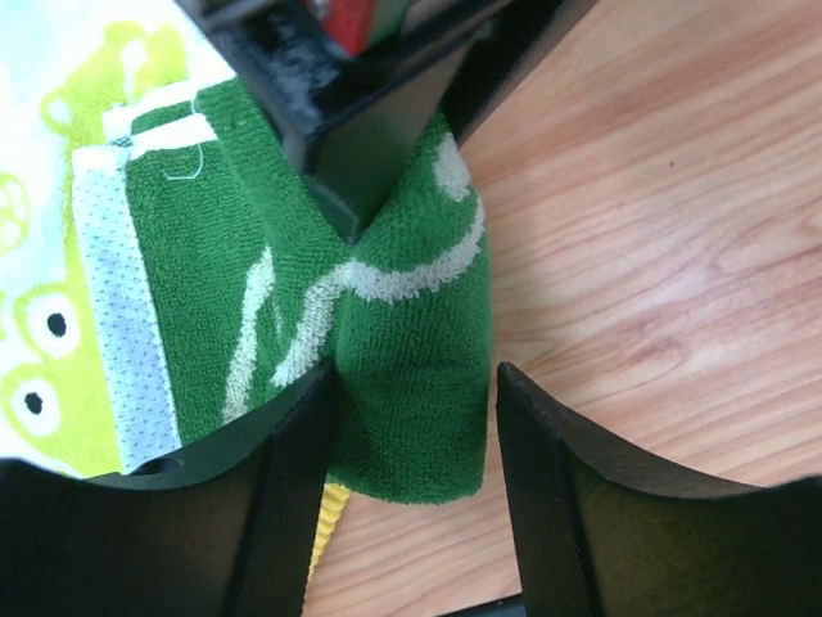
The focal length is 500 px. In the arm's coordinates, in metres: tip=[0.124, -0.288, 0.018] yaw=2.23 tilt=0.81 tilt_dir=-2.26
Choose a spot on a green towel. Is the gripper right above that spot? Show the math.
Green towel: at (212, 257)
Where the gripper would land: (415, 381)
Error right in the picture ≈ -0.064 m
Error up in the picture ≈ 0.037 m
Picture right, in the arm's axes = (cos(yaw), sin(yaw)) = (cos(2.23), sin(2.23)) = (-0.612, 0.790)
Picture up, in the arm's axes = (-sin(yaw), cos(yaw)) = (-0.790, -0.612)
Move = error right × picture right + error up × picture up = -0.064 × (-0.612, 0.790) + 0.037 × (-0.790, -0.612) = (0.010, -0.073) m
New position = tip + move = (0.124, -0.288) + (0.010, -0.073) = (0.134, -0.361) m
Length of the move = √(0.010² + (-0.073)²) = 0.074 m
Lined up (within 0.02 m)? 0.074 ≥ 0.02, so no
